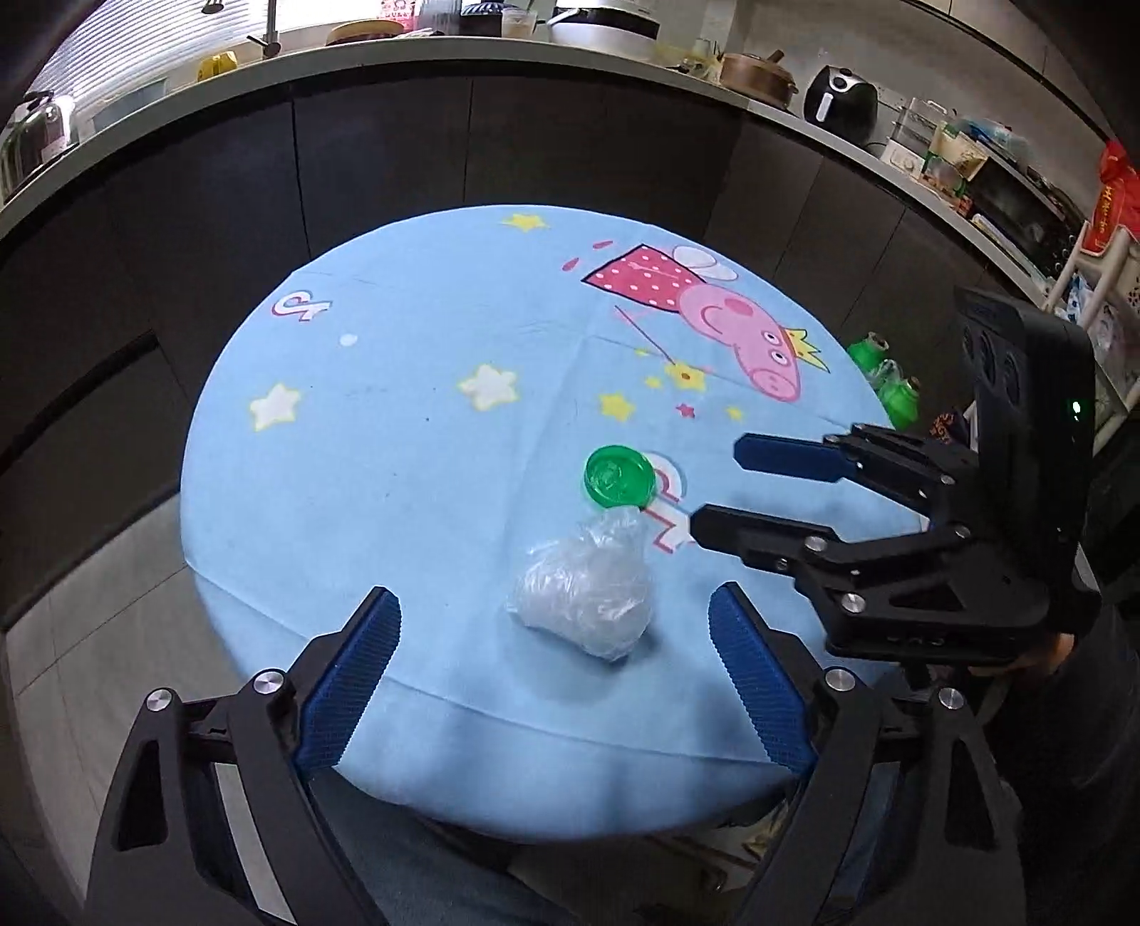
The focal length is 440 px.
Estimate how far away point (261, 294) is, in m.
0.616
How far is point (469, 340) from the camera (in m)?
0.282
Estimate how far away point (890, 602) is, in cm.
9.6
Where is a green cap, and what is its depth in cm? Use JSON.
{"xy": [619, 477], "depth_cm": 22.6}
